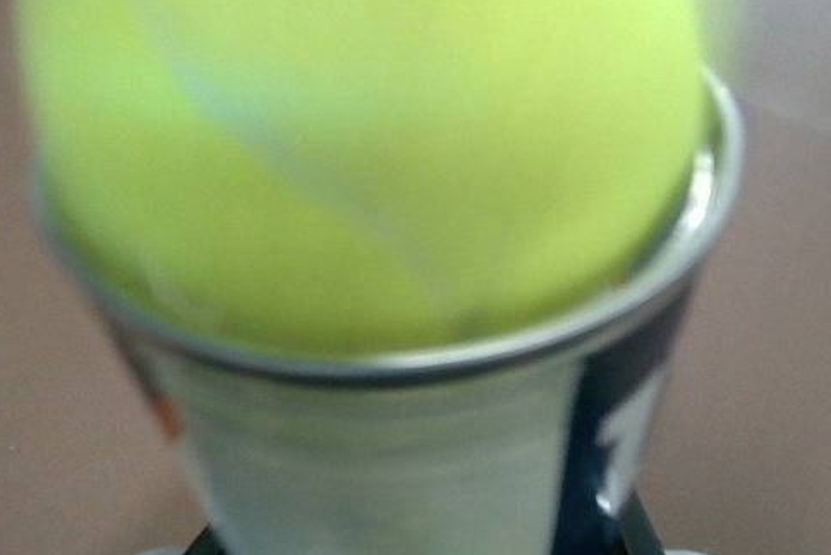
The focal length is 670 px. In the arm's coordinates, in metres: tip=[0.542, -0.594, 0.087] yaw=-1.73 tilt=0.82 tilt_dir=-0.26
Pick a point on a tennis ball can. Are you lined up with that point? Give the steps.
Tennis ball can: at (424, 492)
Going straight down, the gripper lands at: (437, 527)
Error right in the picture ≈ -0.005 m
Error up in the picture ≈ -0.021 m (as if seen from straight overhead; perspective puts the point's pixel above the landing spot)
Picture right, in the arm's axes = (cos(yaw), sin(yaw)) = (cos(-1.73), sin(-1.73)) = (-0.159, -0.987)
Picture up, in the arm's axes = (-sin(yaw), cos(yaw)) = (0.987, -0.159)
Move = error right × picture right + error up × picture up = -0.005 × (-0.159, -0.987) + (-0.021) × (0.987, -0.159) = (-0.020, 0.008) m
Target = tip + move = (0.542, -0.594) + (-0.020, 0.008) = (0.522, -0.586) m
Length of the move = √((-0.020)² + 0.008²) = 0.022 m
Lined up (within 0.02 m)? 0.022 ≥ 0.02, so no
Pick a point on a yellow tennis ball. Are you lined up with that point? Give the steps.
Yellow tennis ball: at (371, 97)
Going straight down, the gripper lands at: (437, 527)
Error right in the picture ≈ -0.019 m
Error up in the picture ≈ 0.054 m
Picture right, in the arm's axes = (cos(yaw), sin(yaw)) = (cos(-1.73), sin(-1.73)) = (-0.159, -0.987)
Picture up, in the arm's axes = (-sin(yaw), cos(yaw)) = (0.987, -0.159)
Move = error right × picture right + error up × picture up = -0.019 × (-0.159, -0.987) + 0.054 × (0.987, -0.159) = (0.056, 0.010) m
Target = tip + move = (0.542, -0.594) + (0.056, 0.010) = (0.598, -0.584) m
Length of the move = √(0.056² + 0.010²) = 0.057 m
Lined up (within 0.02 m)? 0.057 ≥ 0.02, so no
